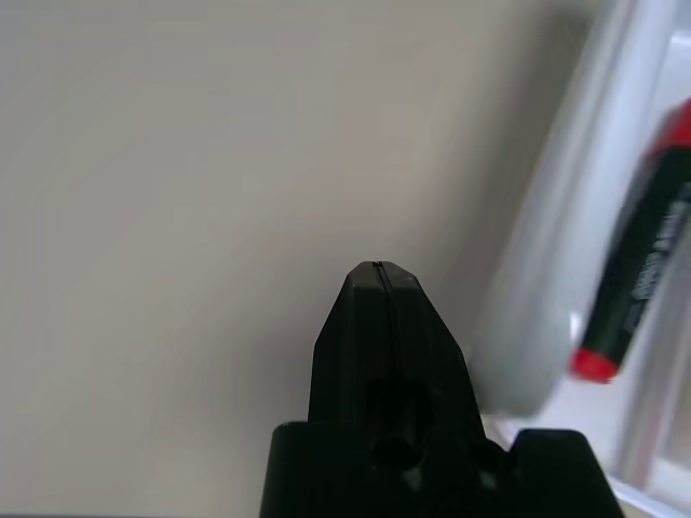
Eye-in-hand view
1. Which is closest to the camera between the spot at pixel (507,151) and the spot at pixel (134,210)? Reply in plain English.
Between the spot at pixel (507,151) and the spot at pixel (134,210), the one that comes first in depth is the spot at pixel (507,151).
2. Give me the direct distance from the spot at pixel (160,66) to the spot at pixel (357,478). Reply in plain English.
The actual distance between the spot at pixel (160,66) and the spot at pixel (357,478) is close to 24.5 centimetres.
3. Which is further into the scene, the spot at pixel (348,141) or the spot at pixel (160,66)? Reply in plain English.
Ranking the spot at pixel (348,141) and the spot at pixel (160,66) by depth, the farther comes out as the spot at pixel (160,66).
